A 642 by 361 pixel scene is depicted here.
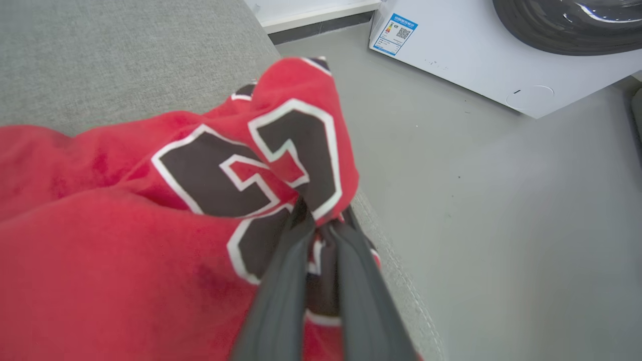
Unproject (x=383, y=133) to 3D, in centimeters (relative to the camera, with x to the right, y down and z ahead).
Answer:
(15.4, -10.9, 59.9)

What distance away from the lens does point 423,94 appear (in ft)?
2.187

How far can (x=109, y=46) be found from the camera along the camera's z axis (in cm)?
15.3

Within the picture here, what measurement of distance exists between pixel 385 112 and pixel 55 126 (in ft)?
1.981

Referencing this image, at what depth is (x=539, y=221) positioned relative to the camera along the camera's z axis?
2.034 feet

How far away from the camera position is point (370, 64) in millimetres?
678

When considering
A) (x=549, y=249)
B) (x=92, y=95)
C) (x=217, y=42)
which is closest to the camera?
(x=92, y=95)

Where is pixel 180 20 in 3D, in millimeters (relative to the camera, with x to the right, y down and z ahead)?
(-105, -117, 179)

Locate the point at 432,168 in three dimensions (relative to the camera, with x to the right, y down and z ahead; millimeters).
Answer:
(272, -23, 595)

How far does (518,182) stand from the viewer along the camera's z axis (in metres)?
0.647

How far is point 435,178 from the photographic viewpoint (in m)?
0.588

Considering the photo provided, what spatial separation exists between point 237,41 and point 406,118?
1.728 feet

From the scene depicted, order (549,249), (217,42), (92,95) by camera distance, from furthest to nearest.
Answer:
(549,249) > (217,42) > (92,95)

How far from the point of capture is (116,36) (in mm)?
157

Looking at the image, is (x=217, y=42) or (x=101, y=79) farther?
(x=217, y=42)

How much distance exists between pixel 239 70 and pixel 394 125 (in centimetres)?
50.1

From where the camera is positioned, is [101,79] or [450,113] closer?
[101,79]

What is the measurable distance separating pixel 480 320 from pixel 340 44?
0.748 meters

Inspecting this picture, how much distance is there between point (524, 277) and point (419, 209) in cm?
30.4

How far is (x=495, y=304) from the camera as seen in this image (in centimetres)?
52.0

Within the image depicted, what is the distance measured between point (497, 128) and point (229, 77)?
0.772 meters

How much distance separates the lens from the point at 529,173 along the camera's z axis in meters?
0.665

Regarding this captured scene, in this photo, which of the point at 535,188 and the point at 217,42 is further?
the point at 535,188
